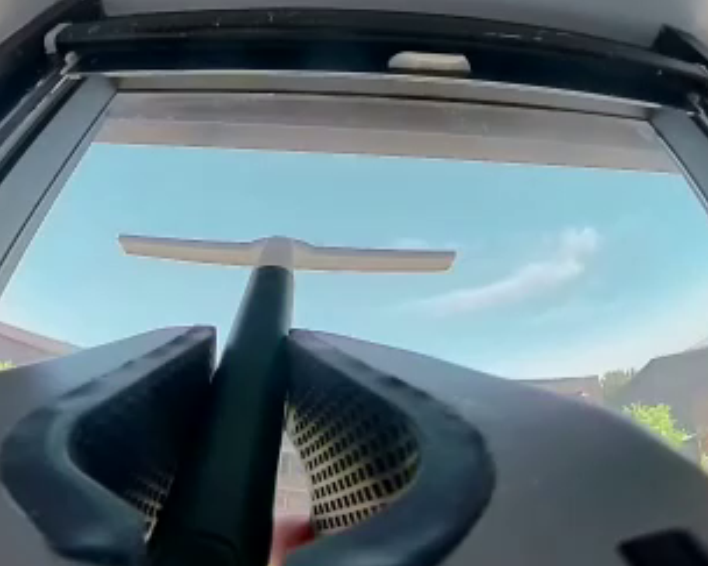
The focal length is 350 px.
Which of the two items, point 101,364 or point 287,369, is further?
point 287,369

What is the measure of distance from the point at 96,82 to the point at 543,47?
0.505 m

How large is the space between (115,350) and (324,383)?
56 mm

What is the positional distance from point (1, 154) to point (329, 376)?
1.056 ft

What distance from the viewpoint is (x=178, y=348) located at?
91 millimetres

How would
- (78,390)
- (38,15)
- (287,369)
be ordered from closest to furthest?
(78,390) → (287,369) → (38,15)

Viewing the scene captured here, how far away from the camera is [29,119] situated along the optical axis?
0.210 m

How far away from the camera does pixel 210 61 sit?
26.4 centimetres

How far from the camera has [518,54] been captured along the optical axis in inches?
11.77

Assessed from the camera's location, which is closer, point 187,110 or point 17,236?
point 17,236

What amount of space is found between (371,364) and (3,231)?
32.4 cm

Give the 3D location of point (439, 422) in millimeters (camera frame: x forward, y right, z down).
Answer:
(75, 17, 28)

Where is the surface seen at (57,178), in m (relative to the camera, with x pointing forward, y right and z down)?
(0.267, -0.300, -0.088)

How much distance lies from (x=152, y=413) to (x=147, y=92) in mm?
432

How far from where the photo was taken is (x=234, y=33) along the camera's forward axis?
10.08 inches

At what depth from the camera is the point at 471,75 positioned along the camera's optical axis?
0.305 m

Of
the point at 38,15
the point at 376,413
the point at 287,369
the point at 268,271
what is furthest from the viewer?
the point at 38,15

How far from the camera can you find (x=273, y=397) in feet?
0.360

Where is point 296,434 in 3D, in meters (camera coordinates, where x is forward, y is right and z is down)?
(0.118, -0.016, 0.050)

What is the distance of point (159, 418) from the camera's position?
0.083m

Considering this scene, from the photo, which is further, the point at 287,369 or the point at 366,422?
the point at 287,369

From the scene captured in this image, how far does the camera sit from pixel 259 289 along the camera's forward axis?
136 millimetres

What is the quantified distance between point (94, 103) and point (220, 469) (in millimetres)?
418
